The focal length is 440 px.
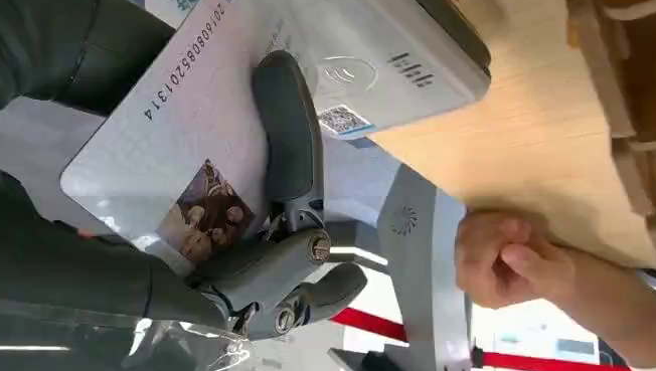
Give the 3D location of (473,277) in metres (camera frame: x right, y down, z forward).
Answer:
(0.124, 0.079, 0.390)

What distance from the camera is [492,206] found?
0.398 meters

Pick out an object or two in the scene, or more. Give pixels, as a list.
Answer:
- sensor (365, 33)
- white card (184, 140)

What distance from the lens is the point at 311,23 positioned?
0.146 metres

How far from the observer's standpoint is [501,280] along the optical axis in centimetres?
39.5

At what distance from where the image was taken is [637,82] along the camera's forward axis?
9.7cm

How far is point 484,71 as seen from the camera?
6.76 inches

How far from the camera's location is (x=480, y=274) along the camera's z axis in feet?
1.267

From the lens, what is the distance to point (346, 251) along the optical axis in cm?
282.4

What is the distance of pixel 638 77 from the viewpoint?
0.097m
